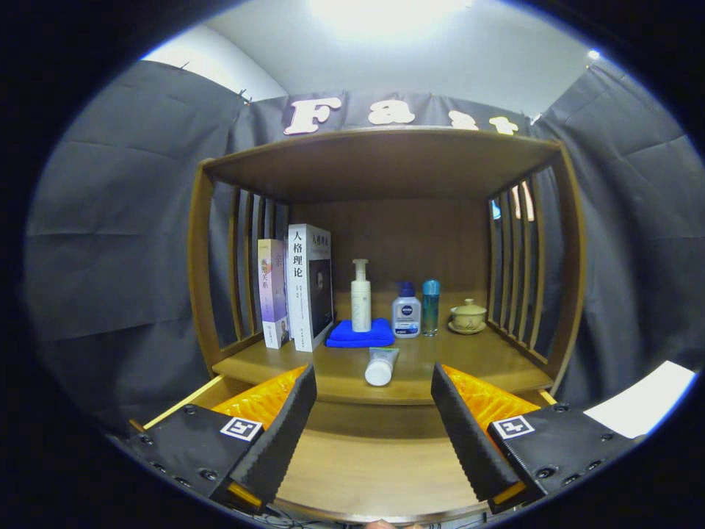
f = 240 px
Q1. Quick one: depth of the white tube at x=382, y=366 (cm)? Roughly is fine.
A1. 29 centimeters

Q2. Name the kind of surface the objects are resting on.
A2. A wooden shelf

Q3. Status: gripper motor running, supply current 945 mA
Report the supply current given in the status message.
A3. The supply current is 945 mA.

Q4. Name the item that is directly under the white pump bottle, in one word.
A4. Cloth

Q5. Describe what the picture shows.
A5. A two-jawed gripper faces a wooden shelf holding books, toiletries and a lidded cup, with dark fabric hung around it.

